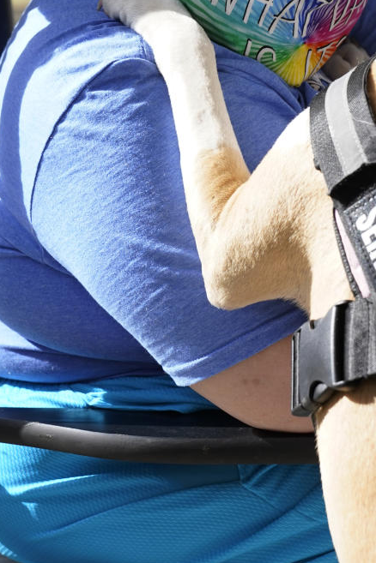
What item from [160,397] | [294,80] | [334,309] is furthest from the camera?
[294,80]

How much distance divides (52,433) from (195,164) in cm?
39

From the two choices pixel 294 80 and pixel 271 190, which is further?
pixel 294 80

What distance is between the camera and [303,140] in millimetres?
1430

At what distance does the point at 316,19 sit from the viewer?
179 centimetres

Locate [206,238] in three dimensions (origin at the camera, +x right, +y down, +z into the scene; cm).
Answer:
(2, -5, 146)

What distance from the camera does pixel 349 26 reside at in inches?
75.3

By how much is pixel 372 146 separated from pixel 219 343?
346mm

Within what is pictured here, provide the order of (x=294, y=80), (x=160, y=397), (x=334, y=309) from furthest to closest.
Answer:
(x=294, y=80), (x=160, y=397), (x=334, y=309)

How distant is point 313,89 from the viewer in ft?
6.37

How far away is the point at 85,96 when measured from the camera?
1.54 meters

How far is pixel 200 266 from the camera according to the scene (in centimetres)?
150

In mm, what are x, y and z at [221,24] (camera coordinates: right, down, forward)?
(52, -406, 1798)

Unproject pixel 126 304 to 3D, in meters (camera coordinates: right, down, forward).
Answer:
(-0.08, 0.03, 1.48)

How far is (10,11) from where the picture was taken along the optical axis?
2.42 m

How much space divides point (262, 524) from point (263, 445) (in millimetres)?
180

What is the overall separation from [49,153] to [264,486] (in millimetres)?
540

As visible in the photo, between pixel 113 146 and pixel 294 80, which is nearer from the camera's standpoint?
pixel 113 146

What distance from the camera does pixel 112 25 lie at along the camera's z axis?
167 cm

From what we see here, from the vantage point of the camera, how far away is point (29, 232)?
164cm

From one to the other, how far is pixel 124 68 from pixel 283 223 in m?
0.34

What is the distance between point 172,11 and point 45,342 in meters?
0.51
